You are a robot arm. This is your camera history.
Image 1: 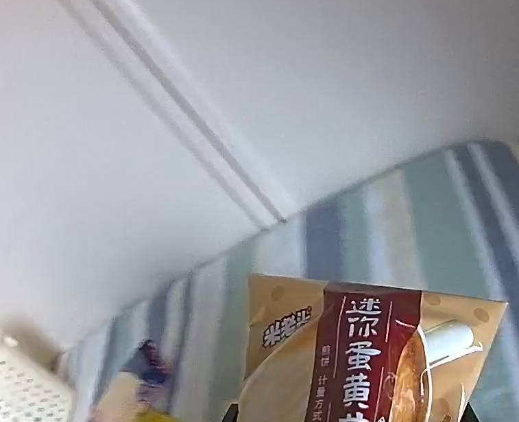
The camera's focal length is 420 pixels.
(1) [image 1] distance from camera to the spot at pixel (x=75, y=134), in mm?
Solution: 299 millimeters
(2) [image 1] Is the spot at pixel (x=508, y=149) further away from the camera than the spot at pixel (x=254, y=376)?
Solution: yes
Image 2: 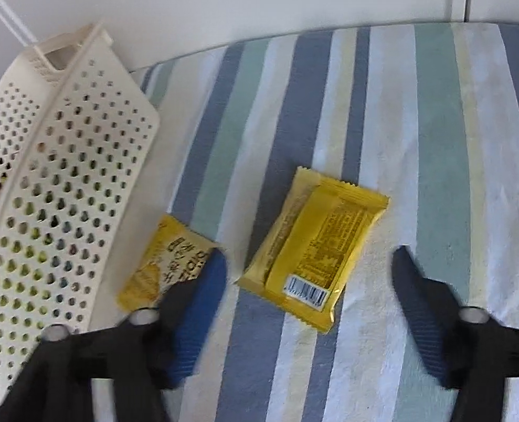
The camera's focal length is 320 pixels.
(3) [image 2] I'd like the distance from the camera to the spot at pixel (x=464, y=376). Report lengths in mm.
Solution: 54 millimeters
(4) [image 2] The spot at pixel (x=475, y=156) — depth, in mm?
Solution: 151 millimeters
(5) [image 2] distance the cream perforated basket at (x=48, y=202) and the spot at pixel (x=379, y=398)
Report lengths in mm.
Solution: 209 millimeters
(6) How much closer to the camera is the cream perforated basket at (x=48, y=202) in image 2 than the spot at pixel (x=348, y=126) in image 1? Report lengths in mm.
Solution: 126 millimeters
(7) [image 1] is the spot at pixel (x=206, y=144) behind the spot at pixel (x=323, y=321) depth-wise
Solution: yes
